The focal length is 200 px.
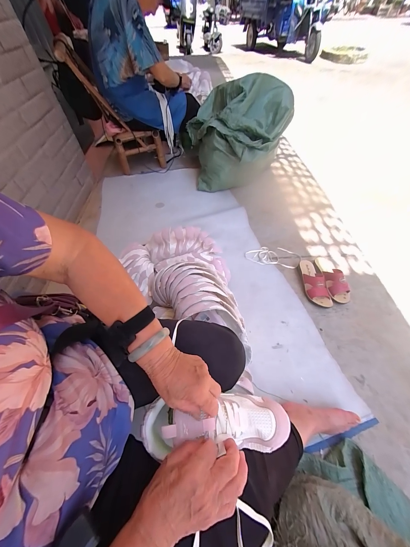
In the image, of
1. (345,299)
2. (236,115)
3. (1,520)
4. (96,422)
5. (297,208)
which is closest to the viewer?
(1,520)

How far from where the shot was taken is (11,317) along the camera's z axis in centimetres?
19.9

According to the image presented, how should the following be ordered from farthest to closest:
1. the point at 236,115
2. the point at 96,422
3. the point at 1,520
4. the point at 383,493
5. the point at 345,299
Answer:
1. the point at 236,115
2. the point at 345,299
3. the point at 383,493
4. the point at 96,422
5. the point at 1,520

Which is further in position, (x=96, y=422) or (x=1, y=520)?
(x=96, y=422)

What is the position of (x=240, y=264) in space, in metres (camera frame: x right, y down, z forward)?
(0.166, -0.044, 0.945)

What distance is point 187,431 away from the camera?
30.1 centimetres

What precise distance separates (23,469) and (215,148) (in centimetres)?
124.9

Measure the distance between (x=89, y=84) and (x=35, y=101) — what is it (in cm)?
31.8

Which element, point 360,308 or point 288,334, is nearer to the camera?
point 288,334

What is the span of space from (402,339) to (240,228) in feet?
2.55

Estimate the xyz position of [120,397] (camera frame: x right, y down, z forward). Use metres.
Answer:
(-0.131, 0.192, 0.315)

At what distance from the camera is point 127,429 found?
0.31 metres

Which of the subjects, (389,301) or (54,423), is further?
(389,301)

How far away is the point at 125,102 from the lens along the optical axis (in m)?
1.04

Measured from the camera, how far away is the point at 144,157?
1464 millimetres

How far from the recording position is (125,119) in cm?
110.6

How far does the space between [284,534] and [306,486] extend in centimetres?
9.8

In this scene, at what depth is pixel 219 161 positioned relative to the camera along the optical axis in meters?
1.11

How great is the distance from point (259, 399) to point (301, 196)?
3.955 ft

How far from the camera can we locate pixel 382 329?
0.78m

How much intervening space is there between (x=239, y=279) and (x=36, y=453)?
0.78 meters

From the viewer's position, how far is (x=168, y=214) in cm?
116.2

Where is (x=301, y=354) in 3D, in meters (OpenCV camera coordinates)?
(0.336, 0.282, 0.706)
